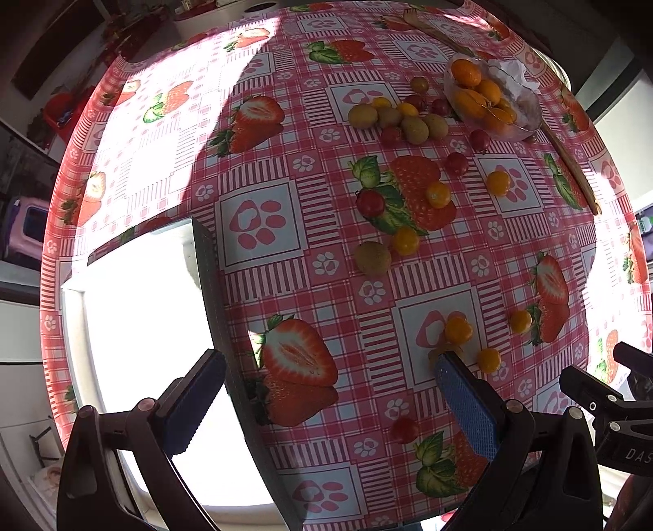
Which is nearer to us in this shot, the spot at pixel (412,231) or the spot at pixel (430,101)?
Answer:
spot at pixel (412,231)
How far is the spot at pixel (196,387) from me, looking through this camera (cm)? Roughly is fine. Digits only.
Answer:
8
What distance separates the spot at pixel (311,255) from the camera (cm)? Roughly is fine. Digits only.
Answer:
19
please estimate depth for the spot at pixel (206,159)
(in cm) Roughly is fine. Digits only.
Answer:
21
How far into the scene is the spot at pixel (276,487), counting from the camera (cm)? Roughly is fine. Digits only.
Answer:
15
